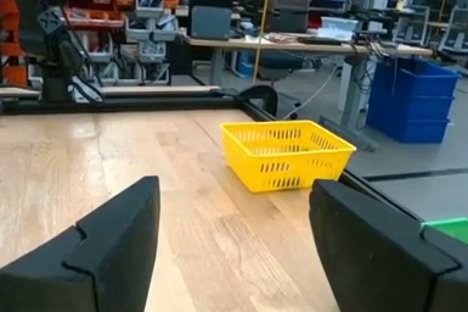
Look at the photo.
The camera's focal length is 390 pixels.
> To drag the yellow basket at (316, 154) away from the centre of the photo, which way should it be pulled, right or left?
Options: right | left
right
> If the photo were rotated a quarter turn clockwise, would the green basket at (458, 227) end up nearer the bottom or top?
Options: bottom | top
bottom
